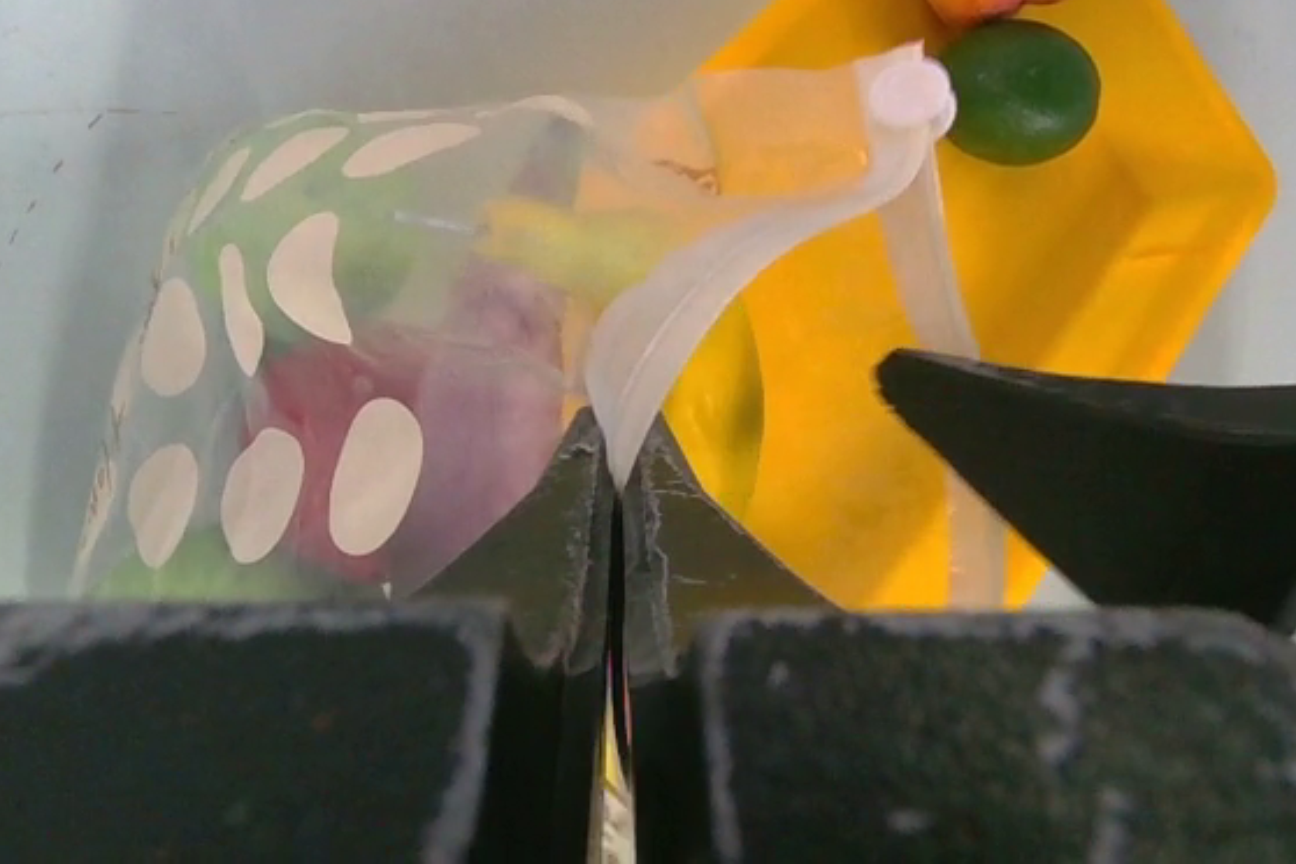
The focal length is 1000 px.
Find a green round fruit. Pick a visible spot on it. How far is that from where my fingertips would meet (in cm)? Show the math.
Where the fingertips would meet: at (623, 436), depth ~ 14.9 cm
Green round fruit: at (1020, 63), depth ~ 45.2 cm
Forward = object depth - fingertip depth = 45.2 - 14.9 = 30.3 cm
Right of the fingertips ~ 17.7 cm
Down from the fingertips ~ -13.0 cm
Distance = sqrt(forward**2 + right**2 + down**2) = sqrt(30.3**2 + 17.7**2 + (-13.0)**2) = 37.4 cm
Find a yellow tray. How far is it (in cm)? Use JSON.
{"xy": [1102, 238], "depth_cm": 53.1}
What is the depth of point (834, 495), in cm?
44.0
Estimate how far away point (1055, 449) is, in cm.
20.6
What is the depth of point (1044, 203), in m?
0.520
